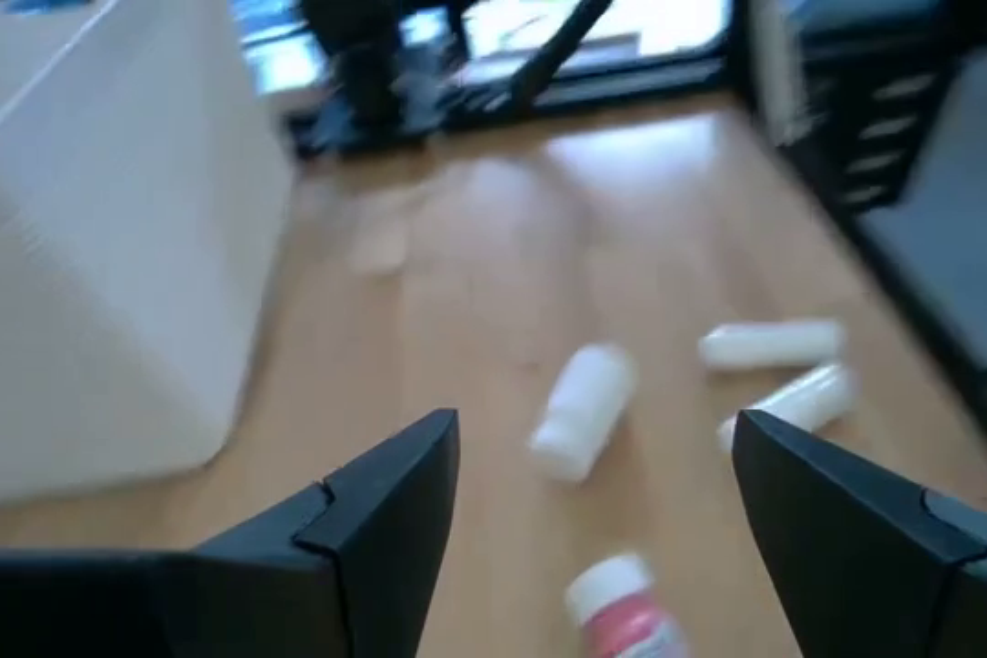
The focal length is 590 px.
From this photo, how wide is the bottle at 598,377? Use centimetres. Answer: 4.0 cm
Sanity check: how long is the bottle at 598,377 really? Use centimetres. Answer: 8.4 cm
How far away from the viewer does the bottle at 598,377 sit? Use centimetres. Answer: 34.2 cm
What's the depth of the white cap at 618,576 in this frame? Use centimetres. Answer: 27.1 cm
